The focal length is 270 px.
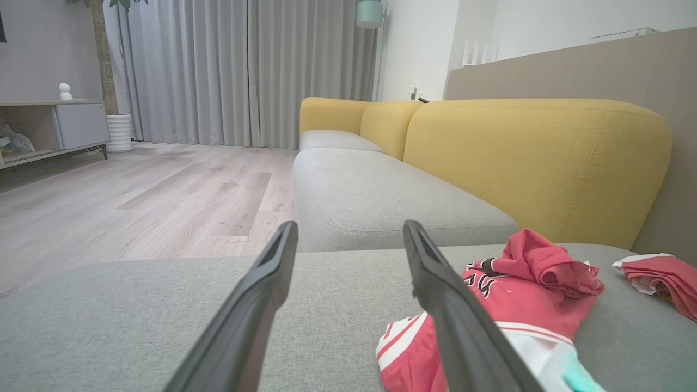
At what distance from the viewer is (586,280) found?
0.943ft

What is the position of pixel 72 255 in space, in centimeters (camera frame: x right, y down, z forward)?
(-102.6, 17.5, 94.4)

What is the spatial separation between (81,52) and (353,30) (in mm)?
2758

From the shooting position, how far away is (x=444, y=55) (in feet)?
5.821

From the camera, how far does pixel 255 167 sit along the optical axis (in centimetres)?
239.4

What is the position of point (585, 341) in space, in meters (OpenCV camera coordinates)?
(0.242, 0.137, 0.260)

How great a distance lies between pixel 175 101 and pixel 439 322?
3.869m

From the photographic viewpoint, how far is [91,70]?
236.3 centimetres

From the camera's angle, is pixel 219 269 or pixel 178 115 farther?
pixel 178 115

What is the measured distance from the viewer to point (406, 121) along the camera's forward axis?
1644mm

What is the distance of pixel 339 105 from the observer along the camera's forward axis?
2684mm

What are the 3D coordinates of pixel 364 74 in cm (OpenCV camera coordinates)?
(20.5, -171.0, 339.9)

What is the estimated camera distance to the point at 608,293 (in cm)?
34.8

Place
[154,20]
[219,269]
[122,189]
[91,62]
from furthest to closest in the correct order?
[154,20], [91,62], [122,189], [219,269]

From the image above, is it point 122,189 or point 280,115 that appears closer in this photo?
point 122,189

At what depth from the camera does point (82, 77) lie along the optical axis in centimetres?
228.6

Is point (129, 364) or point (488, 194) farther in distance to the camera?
point (488, 194)

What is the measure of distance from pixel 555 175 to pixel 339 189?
1.898 ft

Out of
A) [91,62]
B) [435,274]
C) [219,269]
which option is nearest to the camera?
[435,274]

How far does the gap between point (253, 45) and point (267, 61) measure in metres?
0.217

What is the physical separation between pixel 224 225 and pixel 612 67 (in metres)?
1.617

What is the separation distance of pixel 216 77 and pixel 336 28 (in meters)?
1.545

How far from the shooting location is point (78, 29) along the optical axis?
2.194m
